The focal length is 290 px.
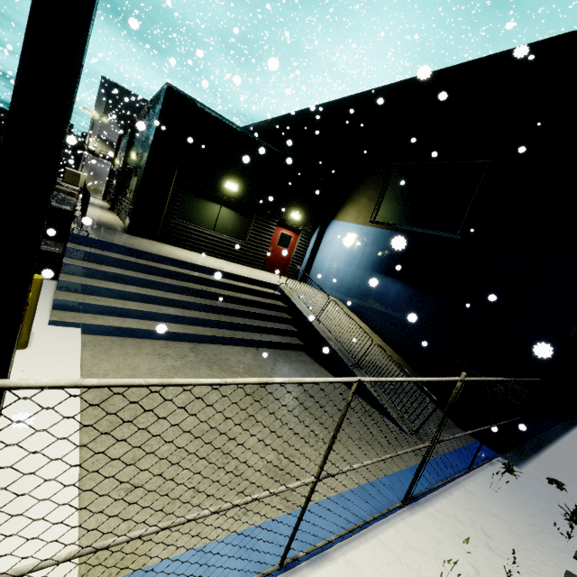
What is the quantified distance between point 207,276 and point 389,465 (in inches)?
273

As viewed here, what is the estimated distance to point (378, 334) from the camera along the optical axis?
11.3 m

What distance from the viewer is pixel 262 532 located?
10.2 feet

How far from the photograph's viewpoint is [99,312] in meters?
6.17

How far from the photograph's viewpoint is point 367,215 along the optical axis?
42.2 ft

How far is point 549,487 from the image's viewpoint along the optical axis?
6.41m

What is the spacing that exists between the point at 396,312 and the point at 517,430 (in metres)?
4.83

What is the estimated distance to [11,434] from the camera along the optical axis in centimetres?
305

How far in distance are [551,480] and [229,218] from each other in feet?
41.0

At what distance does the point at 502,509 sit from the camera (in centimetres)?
502

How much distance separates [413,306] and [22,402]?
1044 centimetres

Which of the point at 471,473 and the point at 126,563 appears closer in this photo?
the point at 126,563

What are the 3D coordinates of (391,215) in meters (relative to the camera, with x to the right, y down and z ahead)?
(4.31, -3.03, 12.05)

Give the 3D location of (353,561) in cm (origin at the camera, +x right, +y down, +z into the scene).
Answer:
(72, 301, 318)

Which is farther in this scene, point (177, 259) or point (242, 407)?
point (177, 259)

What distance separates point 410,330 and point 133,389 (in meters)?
8.94

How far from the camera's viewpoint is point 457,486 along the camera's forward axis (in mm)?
5215

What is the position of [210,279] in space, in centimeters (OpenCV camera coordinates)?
(-242, -27, 895)

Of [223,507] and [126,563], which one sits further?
[126,563]

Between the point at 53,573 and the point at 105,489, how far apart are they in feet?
2.87

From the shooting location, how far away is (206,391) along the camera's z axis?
207 inches

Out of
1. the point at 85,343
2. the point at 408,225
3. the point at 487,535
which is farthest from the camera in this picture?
the point at 408,225

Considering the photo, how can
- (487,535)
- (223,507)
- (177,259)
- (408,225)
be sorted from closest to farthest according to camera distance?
(223,507) → (487,535) → (177,259) → (408,225)
